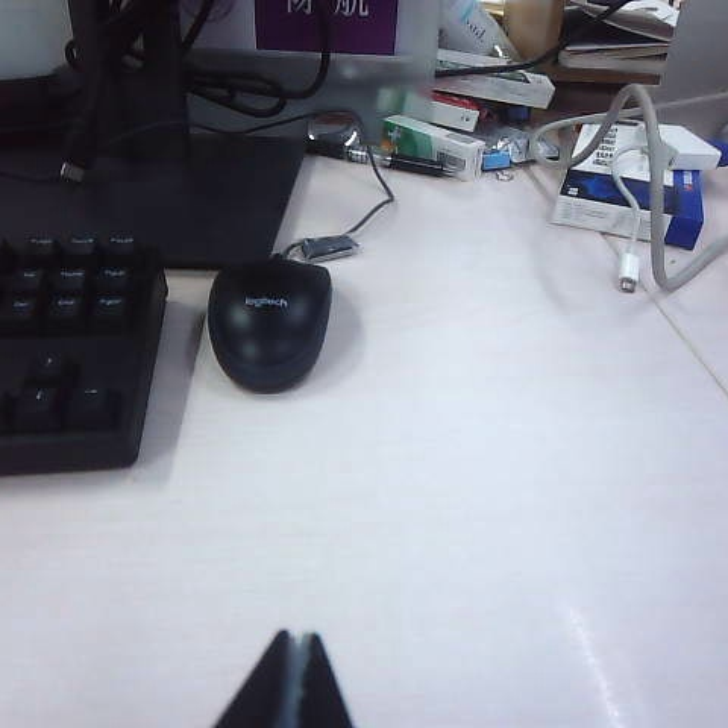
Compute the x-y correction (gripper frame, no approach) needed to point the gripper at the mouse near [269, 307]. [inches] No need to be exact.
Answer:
It's 2 in left and 2 in down.
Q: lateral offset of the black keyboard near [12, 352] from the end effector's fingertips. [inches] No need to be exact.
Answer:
From here, 6 in left.
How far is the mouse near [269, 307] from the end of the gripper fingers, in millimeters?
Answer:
That's about 247 mm.
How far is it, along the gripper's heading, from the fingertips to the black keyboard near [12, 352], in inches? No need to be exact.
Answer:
Close to 8 in.
